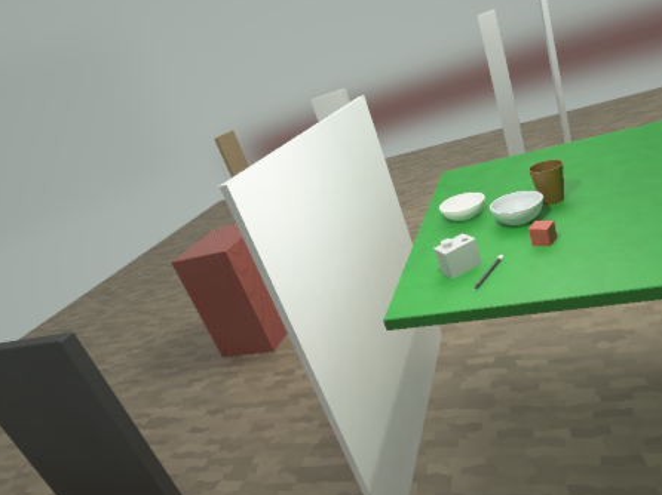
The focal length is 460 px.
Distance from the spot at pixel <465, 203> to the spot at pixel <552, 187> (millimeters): 271
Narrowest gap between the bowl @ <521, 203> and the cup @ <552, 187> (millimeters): 24
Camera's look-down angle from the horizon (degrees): 20
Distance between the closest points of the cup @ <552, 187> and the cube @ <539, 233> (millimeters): 178
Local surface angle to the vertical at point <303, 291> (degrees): 0
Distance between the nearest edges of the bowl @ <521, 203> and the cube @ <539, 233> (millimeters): 58
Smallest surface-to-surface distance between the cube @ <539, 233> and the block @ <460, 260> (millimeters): 124
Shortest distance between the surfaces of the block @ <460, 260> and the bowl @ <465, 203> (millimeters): 200
